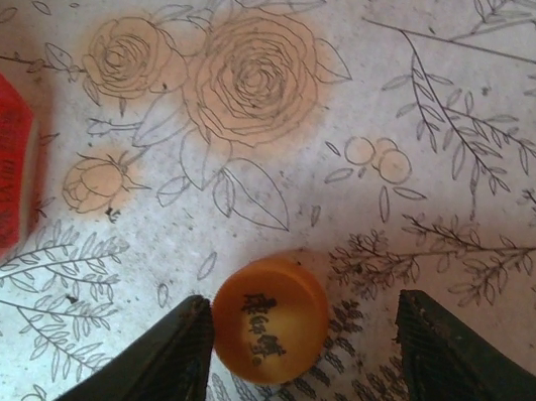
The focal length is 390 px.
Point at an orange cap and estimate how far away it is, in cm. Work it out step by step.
Pixel: (271, 307)
Edge pixels: (267, 258), (274, 383)
Size in the image = √((274 - 267)² + (383 - 258)²) = 125 px
Actual size ≈ 3.1 cm
Depth = focal length · actual size / size in the image = 390 · 3.1 / 125 = 9.7 cm
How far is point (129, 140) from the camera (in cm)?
11.7
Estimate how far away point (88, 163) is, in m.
0.118
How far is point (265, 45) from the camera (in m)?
0.116
